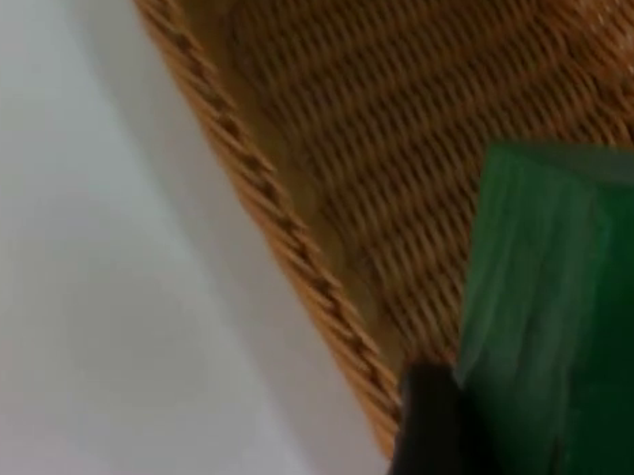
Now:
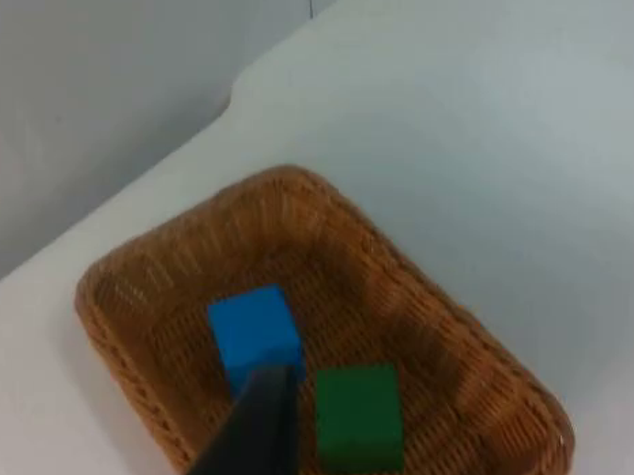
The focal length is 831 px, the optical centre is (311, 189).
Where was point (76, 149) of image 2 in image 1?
out of view
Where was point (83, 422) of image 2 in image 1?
[113, 141]
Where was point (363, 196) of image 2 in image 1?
out of view
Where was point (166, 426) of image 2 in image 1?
[271, 195]
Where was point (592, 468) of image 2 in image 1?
out of view
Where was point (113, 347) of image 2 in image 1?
[181, 38]
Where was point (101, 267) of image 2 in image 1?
out of view
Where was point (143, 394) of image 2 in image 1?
[232, 129]
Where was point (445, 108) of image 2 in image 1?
out of view
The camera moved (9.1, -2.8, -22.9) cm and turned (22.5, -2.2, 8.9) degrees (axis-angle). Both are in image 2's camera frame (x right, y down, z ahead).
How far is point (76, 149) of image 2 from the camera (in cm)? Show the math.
Match in image 1: out of view, so can't triangulate
Estimated depth ≈ 67.8 cm
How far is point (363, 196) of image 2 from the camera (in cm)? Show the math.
Match in image 1: out of view, so can't triangulate
Estimated depth ≈ 68.4 cm
